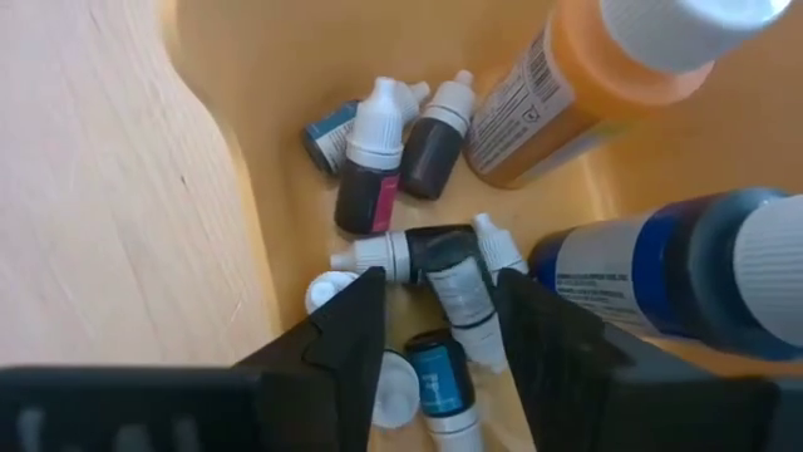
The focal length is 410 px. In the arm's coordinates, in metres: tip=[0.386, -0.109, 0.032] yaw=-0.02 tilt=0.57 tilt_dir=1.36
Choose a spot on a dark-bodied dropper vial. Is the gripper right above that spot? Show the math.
Dark-bodied dropper vial: at (438, 256)
Going straight down, the gripper lands at: (430, 294)
Offset right in the picture ≈ 0.003 m
Offset up in the picture ≈ 0.011 m
Picture right, in the arm's axes = (cos(yaw), sin(yaw)) = (cos(-0.02), sin(-0.02)) = (1.000, -0.020)
Picture up, in the arm's axes = (-sin(yaw), cos(yaw)) = (0.020, 1.000)
Move = offset right × picture right + offset up × picture up = 0.003 × (1.000, -0.020) + 0.011 × (0.020, 1.000) = (0.003, 0.011) m
New position = tip + move = (0.386, -0.109) + (0.003, 0.011) = (0.389, -0.098) m
Length of the move = √(0.003² + 0.011²) = 0.011 m
Lined up (within 0.02 m)? 0.011 < 0.02, so yes
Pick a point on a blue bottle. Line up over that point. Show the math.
Blue bottle: at (664, 283)
Going straight down, the gripper lands at: (430, 294)
Offset right in the picture ≈ 0.045 m
Offset up in the picture ≈ 0.002 m
Picture right, in the arm's axes = (cos(yaw), sin(yaw)) = (cos(-0.02), sin(-0.02)) = (1.000, -0.020)
Picture up, in the arm's axes = (-sin(yaw), cos(yaw)) = (0.020, 1.000)
Move = offset right × picture right + offset up × picture up = 0.045 × (1.000, -0.020) + 0.002 × (0.020, 1.000) = (0.045, 0.001) m
New position = tip + move = (0.386, -0.109) + (0.045, 0.001) = (0.431, -0.108) m
Length of the move = √(0.045² + 0.001²) = 0.045 m
Lined up before the move (within 0.02 m)? 0.045 ≥ 0.02, so no
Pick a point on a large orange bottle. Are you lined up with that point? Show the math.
Large orange bottle: at (590, 87)
Going straight down, the gripper lands at: (430, 294)
Offset right in the picture ≈ 0.026 m
Offset up in the picture ≈ 0.043 m
Picture right, in the arm's axes = (cos(yaw), sin(yaw)) = (cos(-0.02), sin(-0.02)) = (1.000, -0.020)
Picture up, in the arm's axes = (-sin(yaw), cos(yaw)) = (0.020, 1.000)
Move = offset right × picture right + offset up × picture up = 0.026 × (1.000, -0.020) + 0.043 × (0.020, 1.000) = (0.027, 0.042) m
New position = tip + move = (0.386, -0.109) + (0.027, 0.042) = (0.413, -0.067) m
Length of the move = √(0.027² + 0.042²) = 0.050 m
Lined up (within 0.02 m)? 0.050 ≥ 0.02, so no
